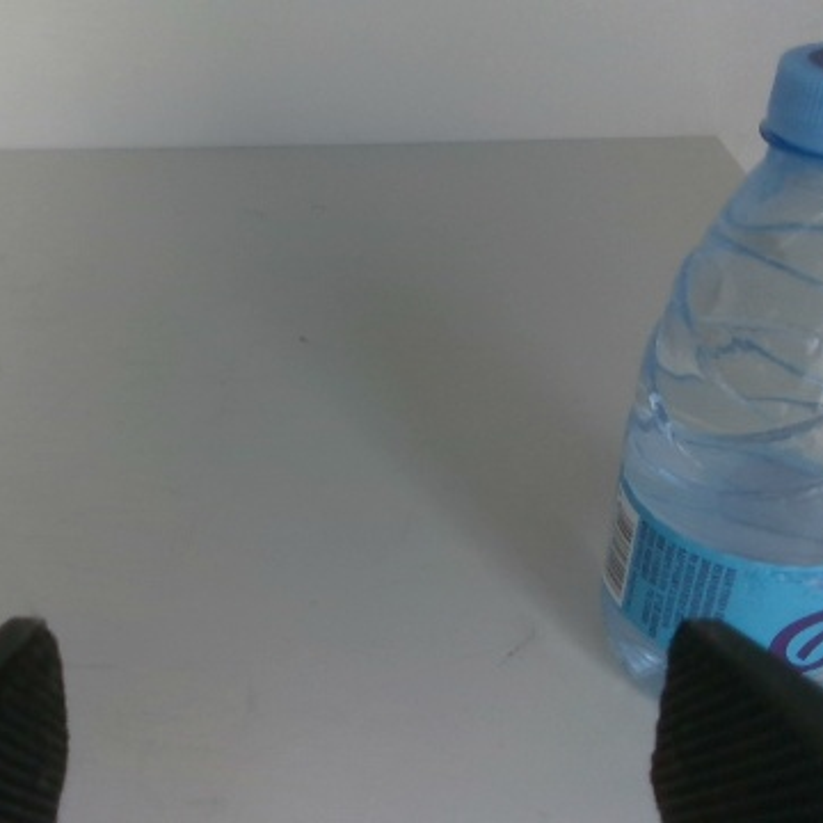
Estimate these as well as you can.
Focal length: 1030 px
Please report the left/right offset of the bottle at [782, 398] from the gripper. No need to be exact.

Right by 9 centimeters.

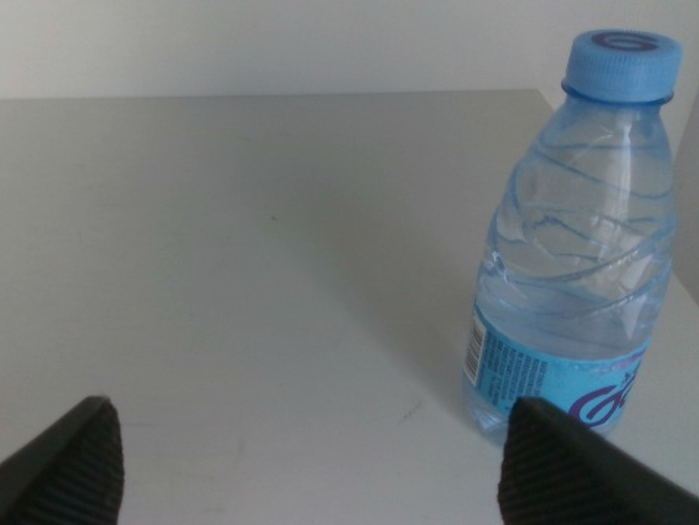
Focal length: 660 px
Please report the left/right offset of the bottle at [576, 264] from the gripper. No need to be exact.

Right by 9 centimeters.

